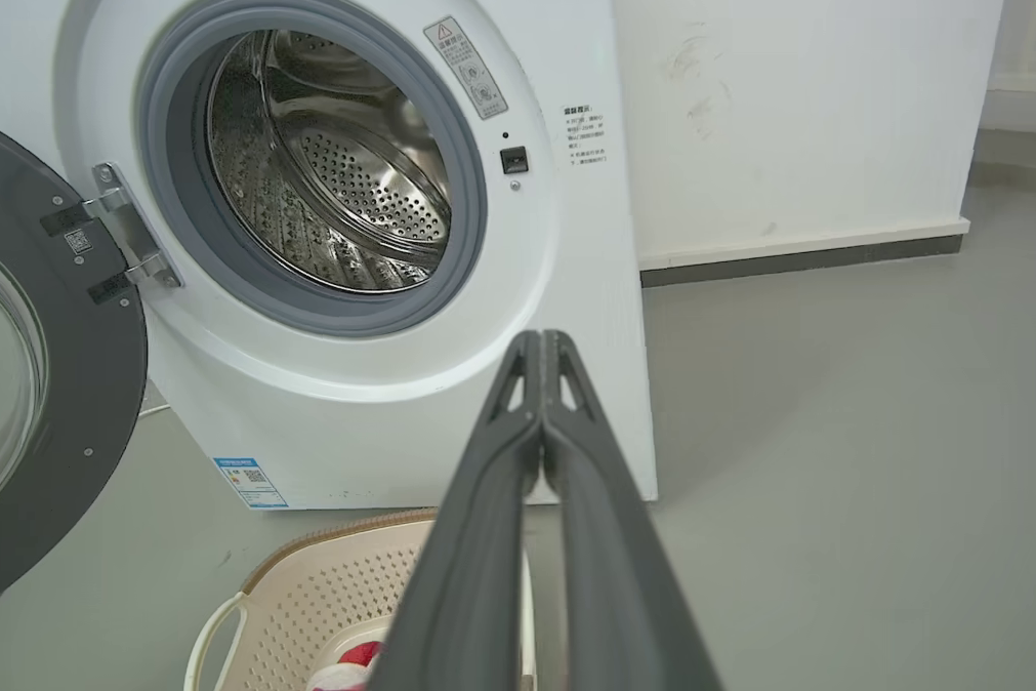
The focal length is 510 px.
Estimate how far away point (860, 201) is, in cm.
100.3
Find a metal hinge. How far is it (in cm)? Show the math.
Pixel: (110, 207)
Endpoints: (92, 173), (152, 279)
Size in the image = sqrt((152 - 92)**2 + (279 - 173)**2) = 122 px
Real size ~ 11.9 cm
Distance from the camera = focal length * real size / size in the image = 510 * 11.9 / 122 = 49.7 cm
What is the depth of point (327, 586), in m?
0.58
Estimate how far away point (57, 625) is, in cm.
70.3
